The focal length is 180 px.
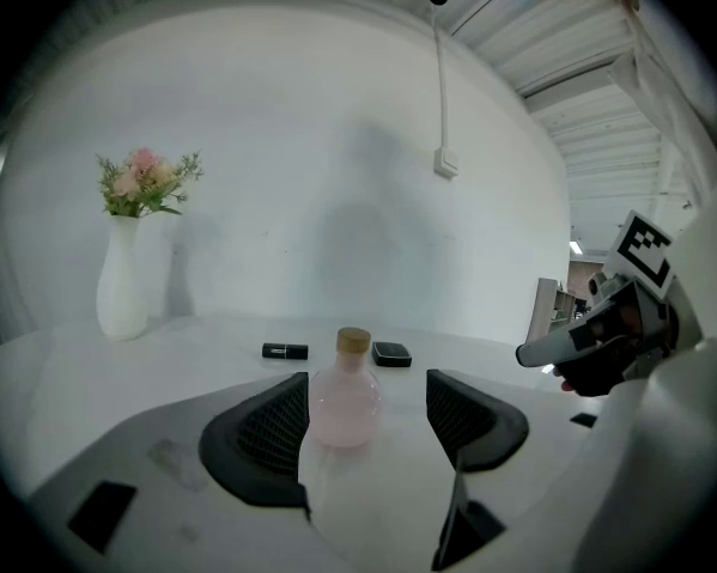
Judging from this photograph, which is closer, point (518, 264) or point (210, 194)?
point (210, 194)

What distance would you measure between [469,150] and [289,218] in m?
0.766

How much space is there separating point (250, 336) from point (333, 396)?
25.2 centimetres

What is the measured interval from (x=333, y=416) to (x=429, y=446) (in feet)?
0.328

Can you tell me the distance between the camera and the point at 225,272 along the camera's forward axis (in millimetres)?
391

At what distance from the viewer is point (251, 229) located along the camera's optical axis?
39.8 cm

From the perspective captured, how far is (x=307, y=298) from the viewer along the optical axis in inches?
18.28

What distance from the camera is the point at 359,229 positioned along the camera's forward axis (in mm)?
483

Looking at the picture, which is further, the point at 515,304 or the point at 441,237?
the point at 515,304

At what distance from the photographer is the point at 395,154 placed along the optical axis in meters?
0.482

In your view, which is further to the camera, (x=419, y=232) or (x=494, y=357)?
(x=419, y=232)

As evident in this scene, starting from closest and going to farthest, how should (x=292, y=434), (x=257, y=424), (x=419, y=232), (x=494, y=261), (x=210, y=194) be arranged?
(x=257, y=424)
(x=292, y=434)
(x=210, y=194)
(x=419, y=232)
(x=494, y=261)

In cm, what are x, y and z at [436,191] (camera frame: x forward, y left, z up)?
(54.4, -26.4, 32.4)

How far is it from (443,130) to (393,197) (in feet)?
1.305

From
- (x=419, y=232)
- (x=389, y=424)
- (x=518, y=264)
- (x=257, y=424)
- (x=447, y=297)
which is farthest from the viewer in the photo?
(x=518, y=264)

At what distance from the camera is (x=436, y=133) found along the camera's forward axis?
0.514 metres

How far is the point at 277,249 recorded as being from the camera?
0.425 meters

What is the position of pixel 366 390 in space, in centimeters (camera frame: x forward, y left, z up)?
(15.4, -0.7, -9.7)

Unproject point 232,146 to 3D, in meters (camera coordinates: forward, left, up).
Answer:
(0.343, 0.328, 0.362)

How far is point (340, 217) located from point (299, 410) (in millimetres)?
450

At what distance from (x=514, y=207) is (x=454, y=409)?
107.9 centimetres

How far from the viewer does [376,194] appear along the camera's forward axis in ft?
1.586

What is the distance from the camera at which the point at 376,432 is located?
15.4cm
